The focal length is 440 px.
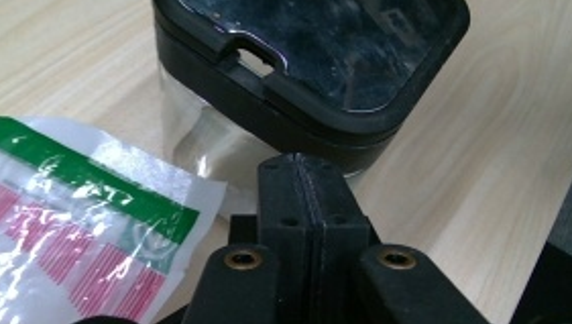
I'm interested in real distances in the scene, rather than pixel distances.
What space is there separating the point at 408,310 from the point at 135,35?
0.651 ft

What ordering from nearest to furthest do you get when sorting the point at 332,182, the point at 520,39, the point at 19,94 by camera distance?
the point at 332,182
the point at 19,94
the point at 520,39

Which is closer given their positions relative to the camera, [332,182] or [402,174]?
[332,182]

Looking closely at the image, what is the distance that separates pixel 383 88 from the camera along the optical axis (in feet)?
0.375

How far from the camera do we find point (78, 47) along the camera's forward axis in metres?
0.207

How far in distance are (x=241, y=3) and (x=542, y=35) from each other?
0.245 metres

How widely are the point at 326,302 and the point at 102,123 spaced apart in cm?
14.4

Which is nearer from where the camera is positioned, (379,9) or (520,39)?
(379,9)

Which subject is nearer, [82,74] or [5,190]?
[5,190]

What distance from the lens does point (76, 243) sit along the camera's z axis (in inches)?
4.90

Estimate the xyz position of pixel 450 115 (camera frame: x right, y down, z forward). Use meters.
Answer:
(0.085, -0.024, 0.235)

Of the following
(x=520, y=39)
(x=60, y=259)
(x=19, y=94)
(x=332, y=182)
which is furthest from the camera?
(x=520, y=39)

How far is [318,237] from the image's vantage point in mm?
82

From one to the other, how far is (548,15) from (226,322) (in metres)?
0.321

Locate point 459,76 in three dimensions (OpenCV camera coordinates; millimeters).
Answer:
(95, -47, 252)

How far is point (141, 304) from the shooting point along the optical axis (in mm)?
123

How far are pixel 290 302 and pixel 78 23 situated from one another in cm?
19.1

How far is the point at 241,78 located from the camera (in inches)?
4.28

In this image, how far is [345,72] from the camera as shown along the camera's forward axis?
4.46 inches

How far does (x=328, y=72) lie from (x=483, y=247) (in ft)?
0.428

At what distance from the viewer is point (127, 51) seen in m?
0.211

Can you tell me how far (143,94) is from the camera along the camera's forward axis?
201 mm

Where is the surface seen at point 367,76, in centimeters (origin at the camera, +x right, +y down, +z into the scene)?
(2.0, -2.1, 11.5)
